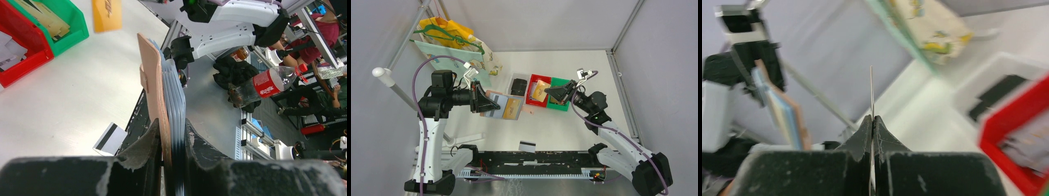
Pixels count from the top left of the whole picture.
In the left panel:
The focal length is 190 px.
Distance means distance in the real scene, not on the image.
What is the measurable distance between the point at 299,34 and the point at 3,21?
1.147 m

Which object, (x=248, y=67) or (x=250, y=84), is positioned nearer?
(x=250, y=84)

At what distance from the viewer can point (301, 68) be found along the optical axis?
0.679m

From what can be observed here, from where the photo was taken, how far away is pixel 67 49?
18.62 inches

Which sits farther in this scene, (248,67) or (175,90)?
(248,67)

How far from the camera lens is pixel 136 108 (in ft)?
1.840

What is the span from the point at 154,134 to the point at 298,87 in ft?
14.243

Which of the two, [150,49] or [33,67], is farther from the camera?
[33,67]

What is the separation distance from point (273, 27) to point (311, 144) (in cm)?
418.3

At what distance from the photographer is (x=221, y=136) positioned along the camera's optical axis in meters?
0.756

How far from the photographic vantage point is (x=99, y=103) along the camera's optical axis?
496 millimetres

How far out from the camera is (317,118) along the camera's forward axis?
11.784 ft

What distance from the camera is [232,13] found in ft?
1.489

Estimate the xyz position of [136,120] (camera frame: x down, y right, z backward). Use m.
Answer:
(0.065, -0.108, -0.544)

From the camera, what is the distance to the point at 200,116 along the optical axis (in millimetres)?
725

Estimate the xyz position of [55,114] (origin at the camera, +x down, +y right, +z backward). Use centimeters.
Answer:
(3.7, -26.7, -42.2)

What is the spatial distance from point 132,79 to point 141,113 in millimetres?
112
